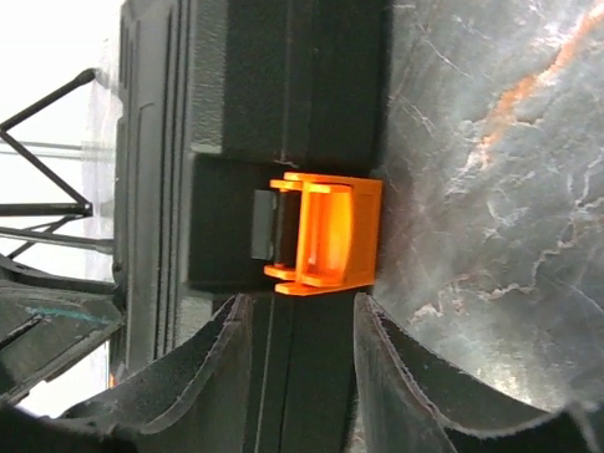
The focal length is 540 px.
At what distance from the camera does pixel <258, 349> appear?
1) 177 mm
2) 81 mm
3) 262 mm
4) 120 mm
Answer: 1) 177 mm
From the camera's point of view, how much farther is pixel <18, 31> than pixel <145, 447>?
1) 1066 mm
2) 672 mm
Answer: 2) 672 mm
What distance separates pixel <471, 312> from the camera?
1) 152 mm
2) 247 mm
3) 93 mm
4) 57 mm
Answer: 1) 152 mm
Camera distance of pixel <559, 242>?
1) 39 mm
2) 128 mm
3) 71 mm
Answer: 2) 128 mm
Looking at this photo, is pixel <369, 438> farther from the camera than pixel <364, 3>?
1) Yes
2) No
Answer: 2) No
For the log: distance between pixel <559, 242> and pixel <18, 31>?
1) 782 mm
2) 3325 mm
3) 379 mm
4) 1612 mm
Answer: 1) 782 mm
